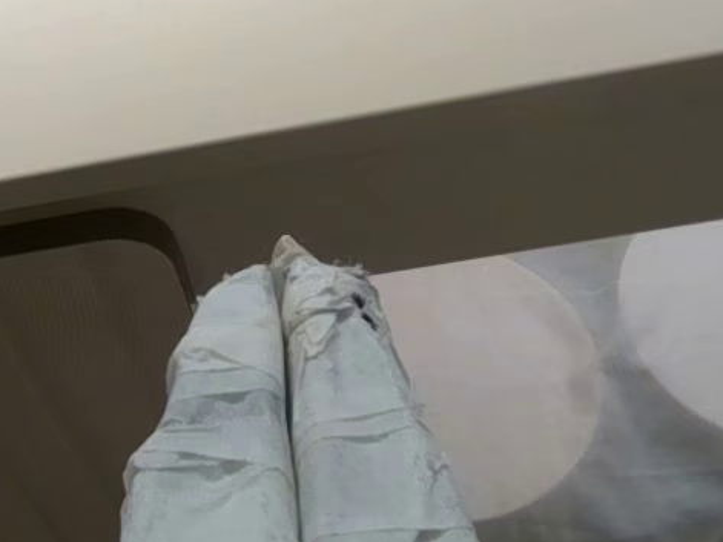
**Question:** Need the closer of point (x=442, y=347) and point (x=458, y=56) to the camera.
**Answer:** point (x=458, y=56)

**Question:** Could you tell me how far apart point (x=442, y=347) and point (x=28, y=129) really are? Roughly is fine.
**Answer:** about 48 cm

**Question:** What's the z-distance of point (x=28, y=129) from the camera? Roughly is fine.
**Answer:** about 34 cm

